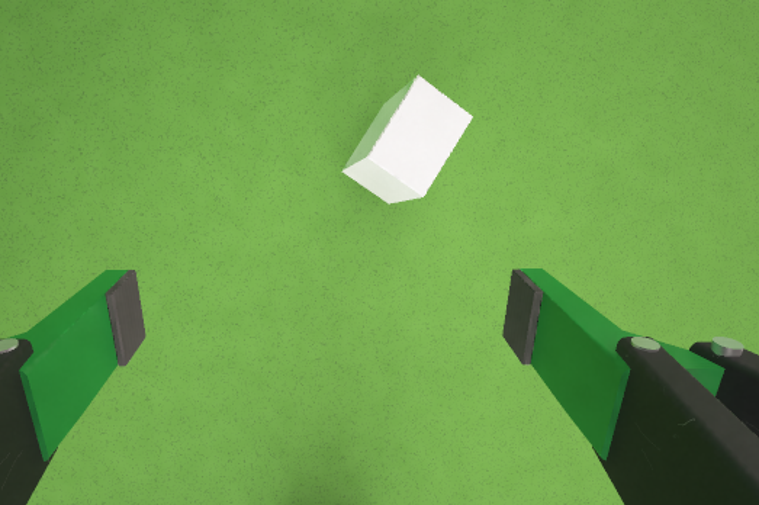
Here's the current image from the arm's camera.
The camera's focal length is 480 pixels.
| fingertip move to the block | 4 centimeters to the right / 3 centimeters up / 11 centimeters forward |
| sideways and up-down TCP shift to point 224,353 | 6 centimeters to the left / 8 centimeters down |
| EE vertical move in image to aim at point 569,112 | up |
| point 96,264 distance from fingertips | 17 centimeters |
